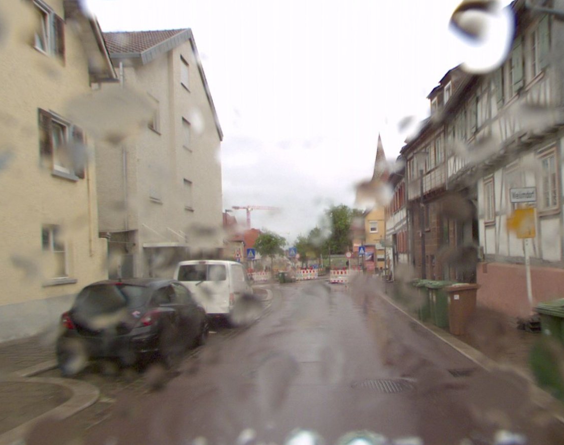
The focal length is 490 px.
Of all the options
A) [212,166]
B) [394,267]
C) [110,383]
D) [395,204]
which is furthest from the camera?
[394,267]

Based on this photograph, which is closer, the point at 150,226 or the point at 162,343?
the point at 162,343

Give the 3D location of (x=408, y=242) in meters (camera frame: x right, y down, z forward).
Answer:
(7.12, 1.14, 26.53)

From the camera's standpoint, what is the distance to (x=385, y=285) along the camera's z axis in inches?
1256

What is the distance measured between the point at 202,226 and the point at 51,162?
1285cm

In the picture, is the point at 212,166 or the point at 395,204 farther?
the point at 395,204

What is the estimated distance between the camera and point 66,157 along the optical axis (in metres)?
14.1

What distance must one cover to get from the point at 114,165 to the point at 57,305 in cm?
687

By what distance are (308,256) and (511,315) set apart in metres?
59.7

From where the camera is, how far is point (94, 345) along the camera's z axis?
753 cm

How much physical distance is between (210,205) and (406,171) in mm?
10913

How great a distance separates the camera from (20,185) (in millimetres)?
11867

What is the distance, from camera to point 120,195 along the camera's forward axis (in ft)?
60.5

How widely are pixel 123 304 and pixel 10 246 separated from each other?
16.7 feet

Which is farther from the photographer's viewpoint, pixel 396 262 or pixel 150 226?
pixel 396 262

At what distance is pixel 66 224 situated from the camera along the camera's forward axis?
13.6 meters

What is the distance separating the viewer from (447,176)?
19.4 meters

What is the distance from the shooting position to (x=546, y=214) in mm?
10130

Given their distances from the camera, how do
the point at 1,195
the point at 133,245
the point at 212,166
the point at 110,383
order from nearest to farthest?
1. the point at 110,383
2. the point at 1,195
3. the point at 133,245
4. the point at 212,166

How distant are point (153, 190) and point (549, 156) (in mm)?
14717

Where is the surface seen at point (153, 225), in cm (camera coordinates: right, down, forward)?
(-489, 19, 1972)

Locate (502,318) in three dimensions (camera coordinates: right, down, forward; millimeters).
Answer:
(5707, 2445, 11883)

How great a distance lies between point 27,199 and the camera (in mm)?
12044
